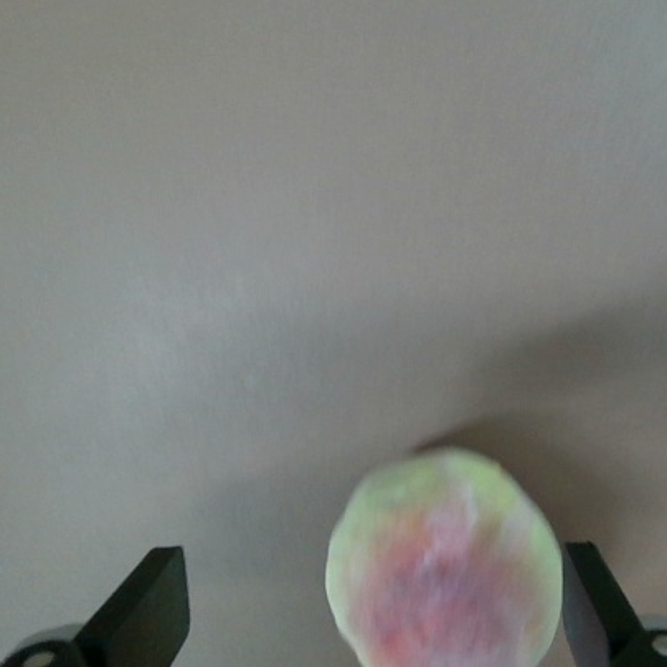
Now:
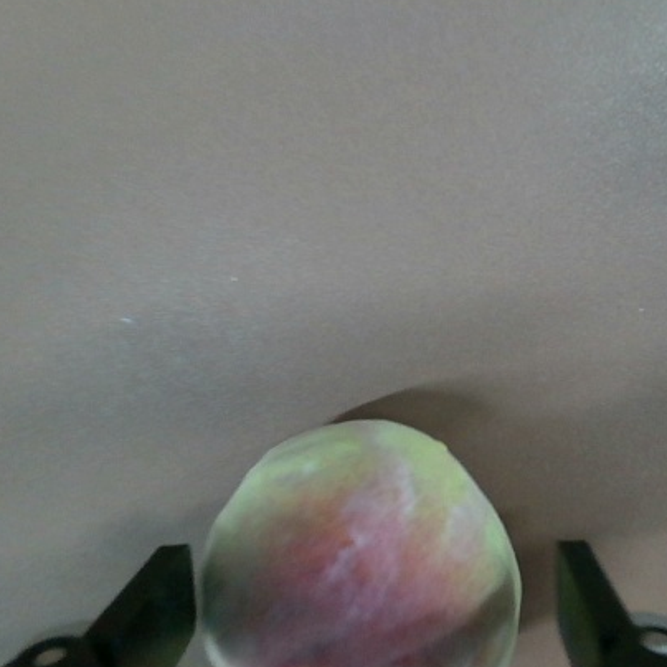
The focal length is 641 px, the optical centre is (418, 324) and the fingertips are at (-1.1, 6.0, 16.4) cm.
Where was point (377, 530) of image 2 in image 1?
[451, 534]
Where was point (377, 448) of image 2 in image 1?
[447, 472]
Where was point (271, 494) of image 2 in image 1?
[374, 513]
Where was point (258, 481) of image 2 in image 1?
[363, 502]
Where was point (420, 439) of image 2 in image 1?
[480, 462]
